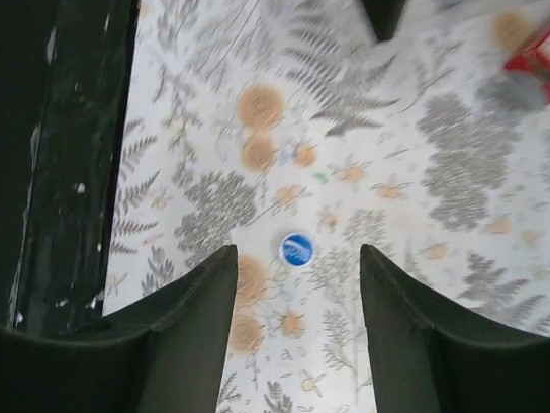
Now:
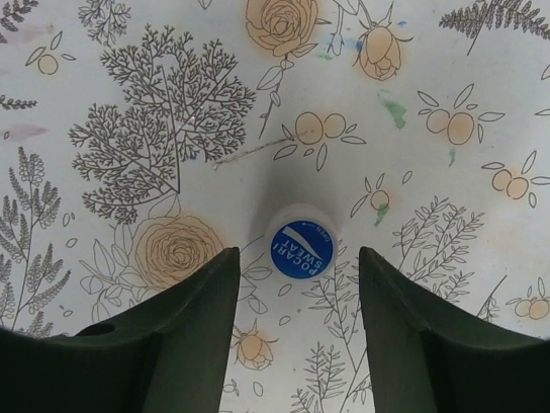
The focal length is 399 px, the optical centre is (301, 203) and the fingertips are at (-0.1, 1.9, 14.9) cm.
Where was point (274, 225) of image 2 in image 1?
[281, 244]
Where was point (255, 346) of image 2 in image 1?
[292, 322]
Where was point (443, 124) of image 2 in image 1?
[345, 175]
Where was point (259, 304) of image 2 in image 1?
[288, 295]
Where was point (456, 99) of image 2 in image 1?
[346, 162]
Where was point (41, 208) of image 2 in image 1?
[164, 274]
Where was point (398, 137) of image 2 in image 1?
[327, 187]
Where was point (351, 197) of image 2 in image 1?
[315, 222]
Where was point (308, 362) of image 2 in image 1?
[324, 324]
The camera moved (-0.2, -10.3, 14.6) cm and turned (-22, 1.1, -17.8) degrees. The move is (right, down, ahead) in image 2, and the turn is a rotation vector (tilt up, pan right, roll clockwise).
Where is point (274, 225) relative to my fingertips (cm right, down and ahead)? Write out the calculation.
In image 1: (281, 244)
Lens distortion: small
Corrected for the turn = (281, 244) rotated by (22, -1.1, 17.8) degrees = (285, 80)
Disparity in y = 80 - 225 = -145 px
Pixels from centre = 80 - 203 = -123 px
Depth = (focal length * move down - pixels from centre * move ahead) / disparity = (399 * (-10.3) - (-123) * 14.6) / (-145) = (-4109.7 - (-1795.8)) / (-145) = -2313.9 / (-145) = 16.0 cm
Right of the camera = (x - centre x) * depth / focal length = (274 - 301) * 16.0 / 399 = -1.1 cm
Down from the camera = (y - centre y) * depth / focal length = (225 - 203) * 16.0 / 399 = 0.9 cm
From the fingertips = (right, down, depth) - fingertips = (-1.1, 0.9, 16.0) - (-0.1, 1.9, 14.9) = (-1.0, -1.0, 1.1) cm
Between the fingers? maybe
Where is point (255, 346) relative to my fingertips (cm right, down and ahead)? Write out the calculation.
In image 1: (292, 322)
Lens distortion: small
Corrected for the turn = (292, 322) rotated by (22, -1.1, 17.8) degrees = (273, 158)
Disparity in y = 158 - 346 = -188 px
Pixels from centre = 158 - 203 = -45 px
Depth = (focal length * move down - pixels from centre * move ahead) / disparity = (399 * (-10.3) - (-45) * 14.6) / (-188) = (-4109.7 - (-657)) / (-188) = -3452.7 / (-188) = 18.4 cm
Right of the camera = (x - centre x) * depth / focal length = (255 - 301) * 18.4 / 399 = -2.1 cm
Down from the camera = (y - centre y) * depth / focal length = (346 - 203) * 18.4 / 399 = 6.6 cm
From the fingertips = (right, down, depth) - fingertips = (-2.1, 6.6, 18.4) - (-0.1, 1.9, 14.9) = (-2.0, 4.7, 3.5) cm
Between the fingers? no
